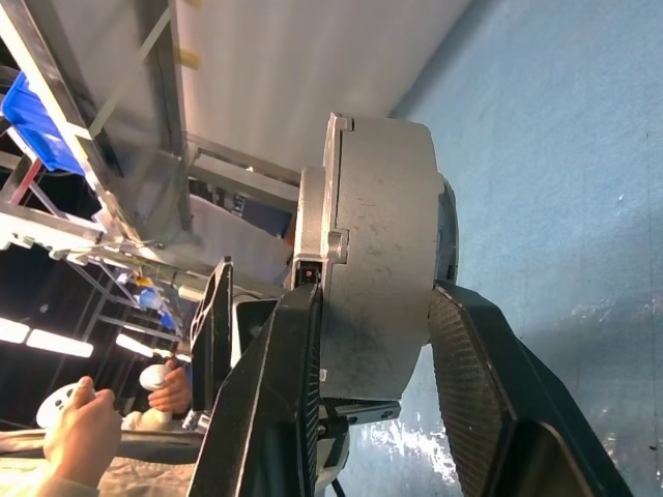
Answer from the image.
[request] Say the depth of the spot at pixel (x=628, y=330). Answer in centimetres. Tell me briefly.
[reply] Depth: 19.1 cm.
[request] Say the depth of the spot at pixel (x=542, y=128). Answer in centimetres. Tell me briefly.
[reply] Close to 31.9 cm.
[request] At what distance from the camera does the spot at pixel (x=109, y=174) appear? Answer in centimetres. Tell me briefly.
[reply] Around 65.7 cm.
